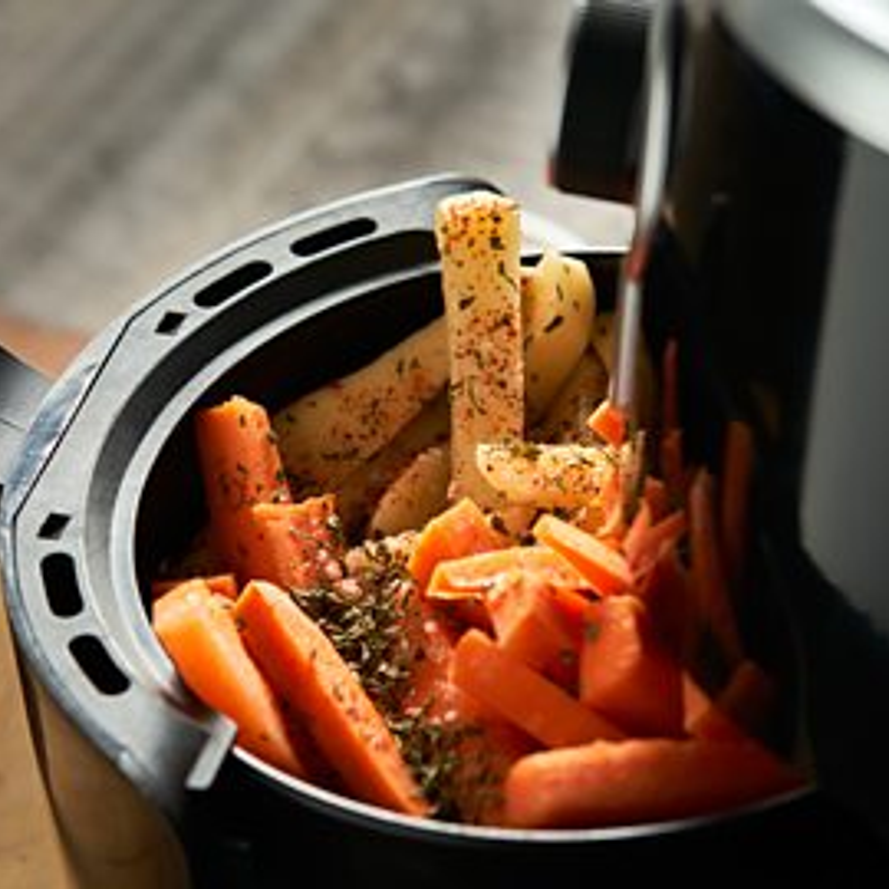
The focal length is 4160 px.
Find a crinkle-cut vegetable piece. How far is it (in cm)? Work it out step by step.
Position in the image: (482, 327)
Opposite edges: (482, 192), (482, 505)
Span in the image = 505 - 192 = 313 px
Real span: about 7.1 cm
Distance = focal length * real span / span in the image = 4160 * 7.1 / 313 = 94.4 cm
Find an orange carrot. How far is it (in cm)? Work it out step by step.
Position in the image: (640, 781)
Opposite edges: (508, 791), (795, 772)
Span in the image = sqrt((795 - 508)^2 + (791 - 772)^2) = 288 px
Real span: about 5.9 cm
Distance = focal length * real span / span in the image = 4160 * 5.9 / 288 = 85.2 cm
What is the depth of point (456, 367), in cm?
94.7
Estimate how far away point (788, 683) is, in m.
0.829
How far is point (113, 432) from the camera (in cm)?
94.3
